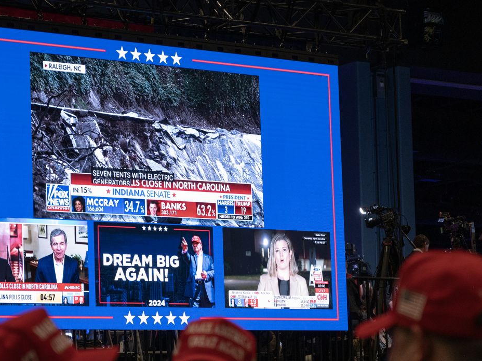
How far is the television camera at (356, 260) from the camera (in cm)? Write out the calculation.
Edges: (353, 244), (354, 276)
Real span ≈ 36.2 cm
Span in pixels = √((354 - 353)² + (276 - 244)²) = 32 px
Focal length ≈ 990 px
Distance from the camera = focal length · real span / span in pixels = 990 · 36.2 / 32 = 1119.9 cm
